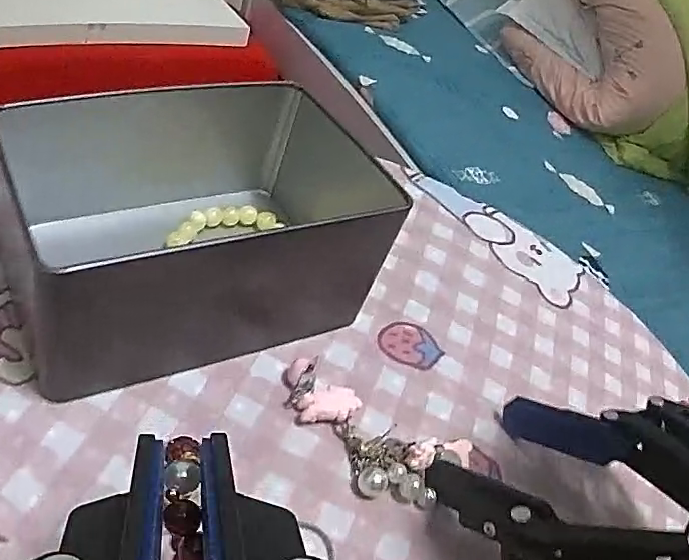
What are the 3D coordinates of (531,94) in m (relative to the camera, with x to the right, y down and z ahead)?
(0.483, -0.451, 1.456)

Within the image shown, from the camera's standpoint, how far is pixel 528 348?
1.037 ft

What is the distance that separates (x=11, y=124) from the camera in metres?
0.210

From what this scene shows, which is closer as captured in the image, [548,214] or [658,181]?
[548,214]

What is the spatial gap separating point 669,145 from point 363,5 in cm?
80.7

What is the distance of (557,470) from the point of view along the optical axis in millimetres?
267

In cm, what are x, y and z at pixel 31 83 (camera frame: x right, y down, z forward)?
(-59.4, -39.6, 105.9)

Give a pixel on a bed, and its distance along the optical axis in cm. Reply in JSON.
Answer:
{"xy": [557, 135], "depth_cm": 132.9}

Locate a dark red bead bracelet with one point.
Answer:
[185, 529]

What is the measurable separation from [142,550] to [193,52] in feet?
4.141

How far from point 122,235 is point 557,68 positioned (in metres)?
1.418

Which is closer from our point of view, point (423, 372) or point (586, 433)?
point (586, 433)

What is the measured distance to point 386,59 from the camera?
50.54 inches

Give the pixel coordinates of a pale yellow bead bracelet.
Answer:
[220,220]

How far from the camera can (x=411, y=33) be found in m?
1.454

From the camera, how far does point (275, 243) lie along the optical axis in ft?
0.675

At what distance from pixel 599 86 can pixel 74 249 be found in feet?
4.583

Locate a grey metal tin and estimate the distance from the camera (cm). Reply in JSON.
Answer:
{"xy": [200, 268], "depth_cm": 19.2}

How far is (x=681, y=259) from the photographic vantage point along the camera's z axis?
1163mm

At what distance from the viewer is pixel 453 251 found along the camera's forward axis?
350 mm
